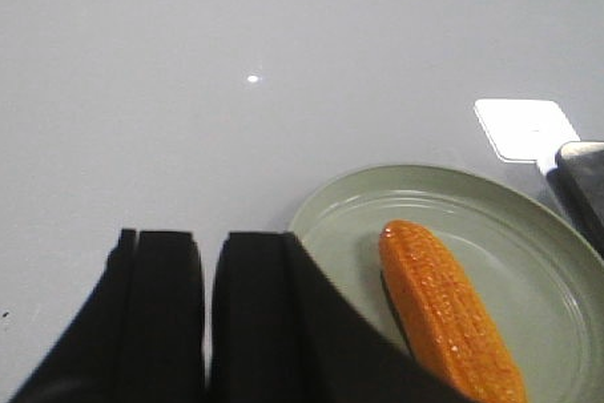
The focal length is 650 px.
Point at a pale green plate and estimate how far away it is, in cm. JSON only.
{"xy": [559, 307], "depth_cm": 39.5}
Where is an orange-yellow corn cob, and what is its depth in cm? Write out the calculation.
Position in the image: (450, 327)
Endpoints: (410, 345), (483, 306)
Apparent size = √((483 - 410)² + (345 - 306)²) = 83 px
Actual size ≈ 4.4 cm
Distance from the camera = focal length · actual size / apparent size = 650 · 4.4 / 83 = 34.5 cm
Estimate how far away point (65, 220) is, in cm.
44.3
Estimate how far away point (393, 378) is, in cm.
7.2
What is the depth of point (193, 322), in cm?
8.7
